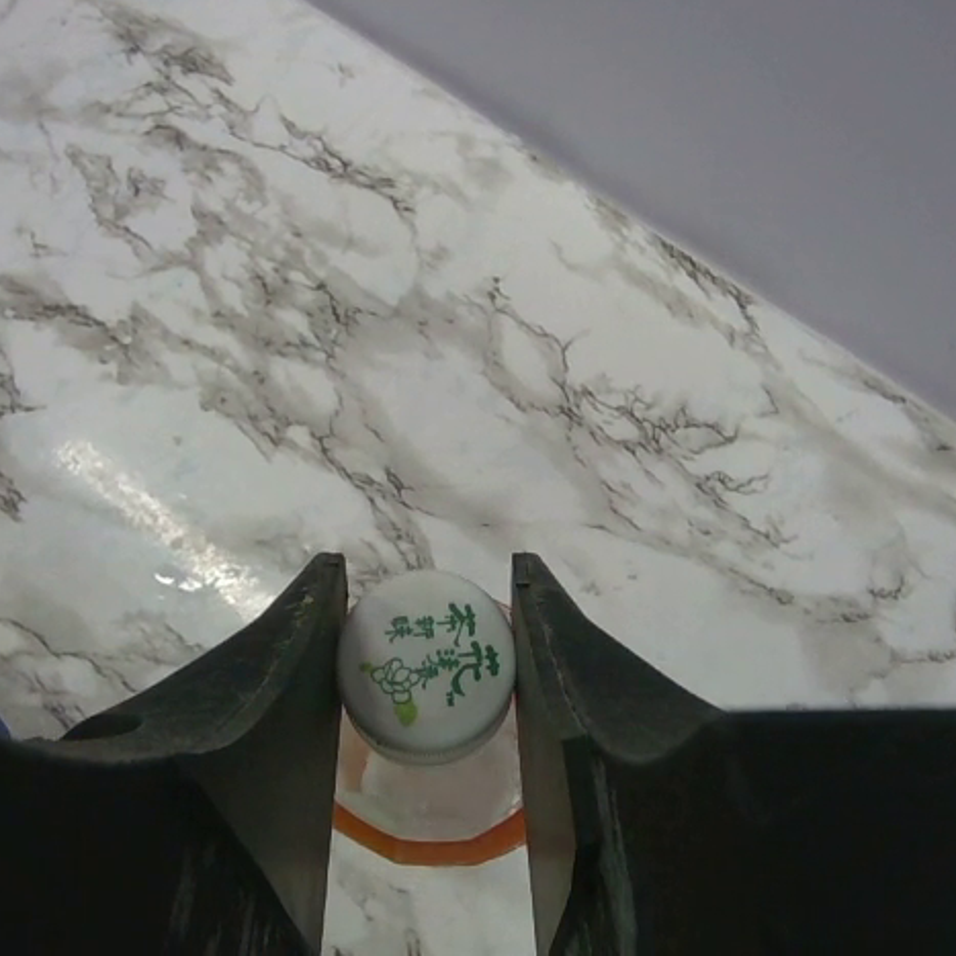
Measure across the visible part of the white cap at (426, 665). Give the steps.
True size ~ 3.0 cm
Endpoints: (426, 572), (426, 762)
Size in pixels = 762 - 572 = 190 px
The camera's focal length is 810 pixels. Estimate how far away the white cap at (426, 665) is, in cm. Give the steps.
Depth = focal length * true size / size in pixels = 810 * 3.0 / 190 = 12.8 cm
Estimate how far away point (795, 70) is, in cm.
32.3
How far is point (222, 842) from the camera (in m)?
0.070
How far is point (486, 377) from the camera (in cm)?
40.8
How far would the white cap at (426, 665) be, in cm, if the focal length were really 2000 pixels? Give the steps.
Depth = focal length * true size / size in pixels = 2000 * 3.0 / 190 = 31.6 cm
